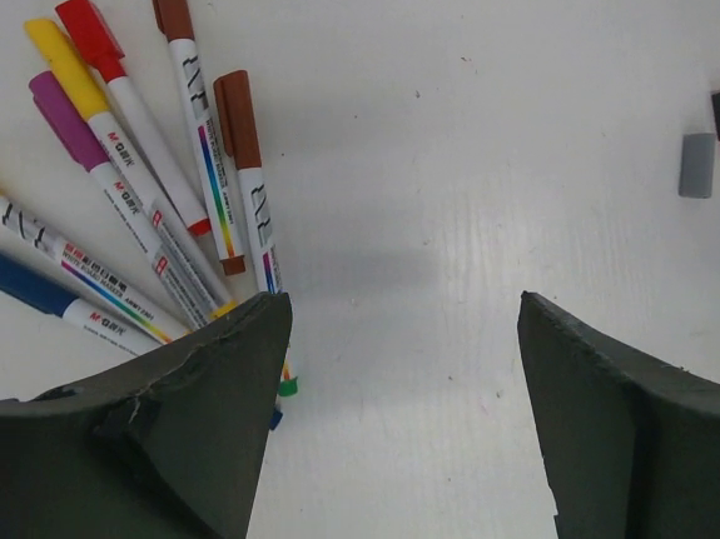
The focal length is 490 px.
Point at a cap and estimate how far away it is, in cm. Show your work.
Location: (51, 100)
Endpoints: (36, 76), (95, 166)
Apparent size = sqrt((95 - 36)^2 + (166 - 76)^2) = 108 px
True size ≈ 4.1 cm
Distance from the camera = focal length * true size / apparent size = 490 * 4.1 / 108 = 18.6 cm
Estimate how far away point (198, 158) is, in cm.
20.2
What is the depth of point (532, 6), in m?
0.225
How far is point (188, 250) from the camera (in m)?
0.205
